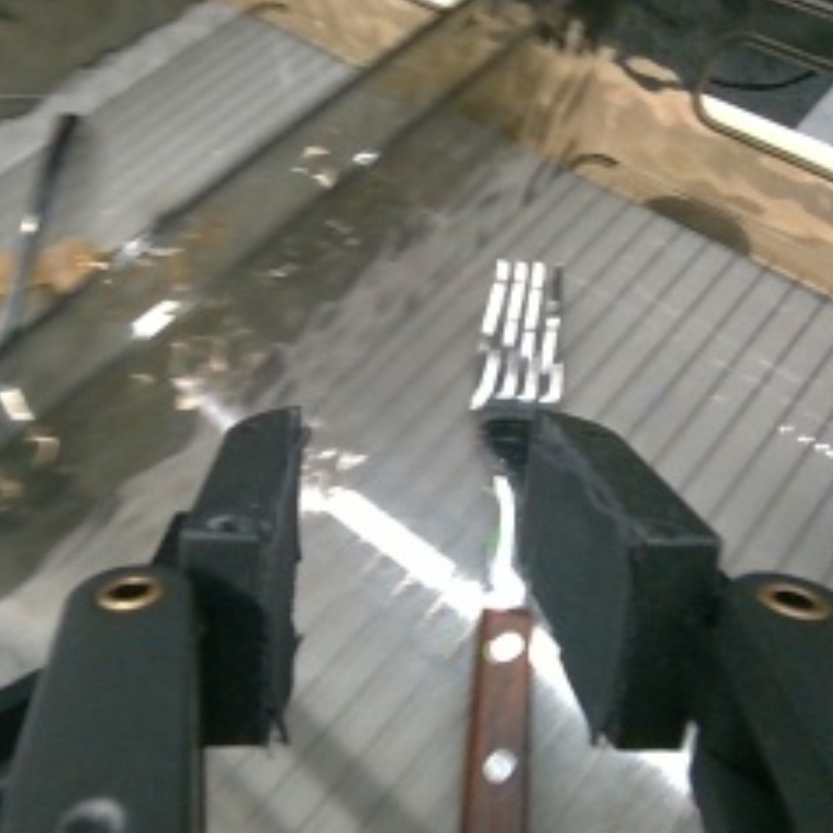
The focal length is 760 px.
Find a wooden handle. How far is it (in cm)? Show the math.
Position in the image: (495, 785)
Edges: (469, 720), (525, 721)
Size in the image = √((525 − 469)² + (721 − 720)²) = 56 px
True size ≈ 1.3 cm
Distance = focal length × true size / size in the image = 760 × 1.3 / 56 = 17.6 cm
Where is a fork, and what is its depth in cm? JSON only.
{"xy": [523, 372], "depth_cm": 23.4}
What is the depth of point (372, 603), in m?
0.202
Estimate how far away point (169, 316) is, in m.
0.177
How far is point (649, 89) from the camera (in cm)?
24.9
